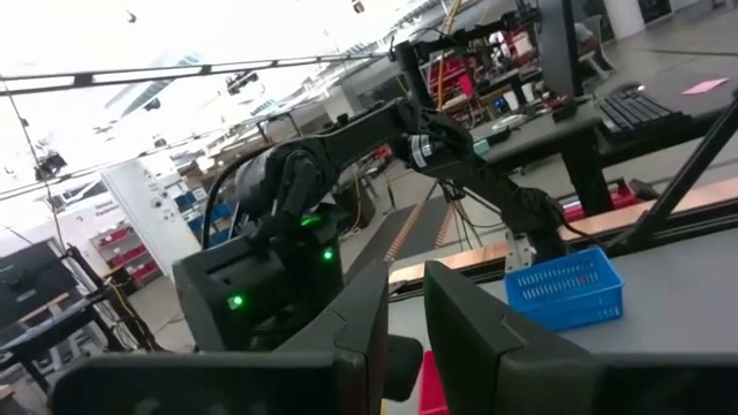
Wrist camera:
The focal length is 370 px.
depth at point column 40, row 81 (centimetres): 244.9
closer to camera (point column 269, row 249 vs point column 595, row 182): point column 269, row 249
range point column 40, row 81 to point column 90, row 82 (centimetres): 40.2
